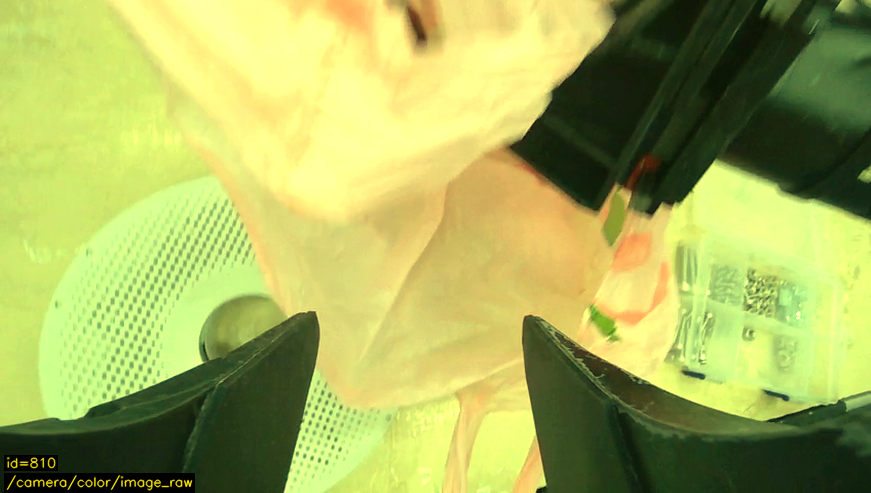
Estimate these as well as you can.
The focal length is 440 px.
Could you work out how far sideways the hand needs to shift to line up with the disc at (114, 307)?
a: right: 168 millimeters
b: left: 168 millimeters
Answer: b
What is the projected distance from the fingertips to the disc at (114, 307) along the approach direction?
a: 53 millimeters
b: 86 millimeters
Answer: a
